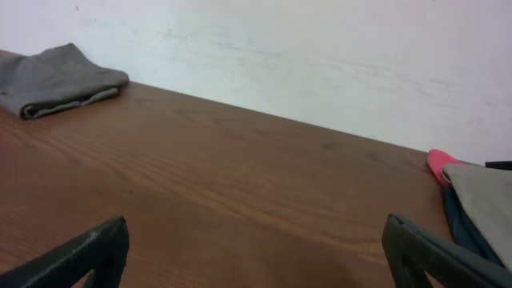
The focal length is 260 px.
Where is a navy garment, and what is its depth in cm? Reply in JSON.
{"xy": [468, 237], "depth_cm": 33.1}
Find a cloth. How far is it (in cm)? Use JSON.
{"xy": [54, 82], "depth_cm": 55.8}
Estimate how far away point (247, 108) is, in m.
0.634
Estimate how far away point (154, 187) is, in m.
0.360
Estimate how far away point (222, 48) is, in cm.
58.6
